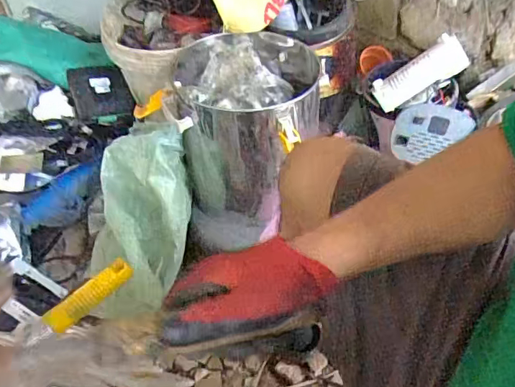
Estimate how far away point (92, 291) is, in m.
0.548
